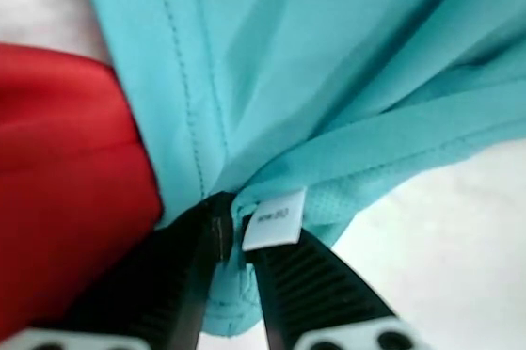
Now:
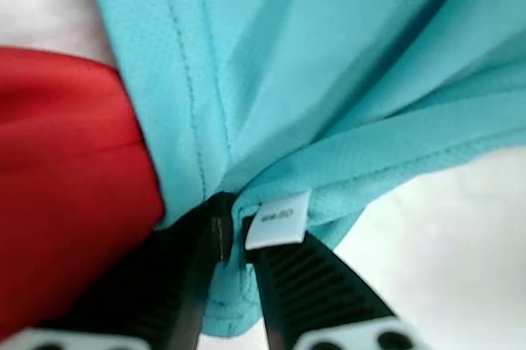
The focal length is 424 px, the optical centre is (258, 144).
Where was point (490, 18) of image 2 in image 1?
[490, 12]
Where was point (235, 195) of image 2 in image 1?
[234, 194]
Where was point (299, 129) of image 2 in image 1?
[296, 125]
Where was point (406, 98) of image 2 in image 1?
[404, 93]
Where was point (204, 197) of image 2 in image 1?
[202, 194]
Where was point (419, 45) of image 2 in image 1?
[417, 40]
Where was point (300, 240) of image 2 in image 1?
[296, 240]
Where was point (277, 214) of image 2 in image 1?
[273, 214]
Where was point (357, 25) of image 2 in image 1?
[354, 20]
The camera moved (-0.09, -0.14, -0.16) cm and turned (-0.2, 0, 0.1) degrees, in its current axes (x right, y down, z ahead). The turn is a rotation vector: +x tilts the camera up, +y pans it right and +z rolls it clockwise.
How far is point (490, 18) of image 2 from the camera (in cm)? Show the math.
Match in image 1: (490, 12)
Lens distortion: small
Without the rotation = (490, 12) rotated by (0.2, 0, -0.1) degrees = (490, 10)
Shift in y = 10 - 18 = -8 px, too small to triangulate
Depth by eye ≈ 10.4 cm
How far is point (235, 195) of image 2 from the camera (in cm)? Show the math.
Match in image 1: (234, 194)
Lens distortion: small
Without the rotation = (234, 194) rotated by (0.2, 0, -0.1) degrees = (234, 193)
Shift in y = 193 - 195 = -2 px, too small to triangulate
Depth by eye ≈ 12.7 cm
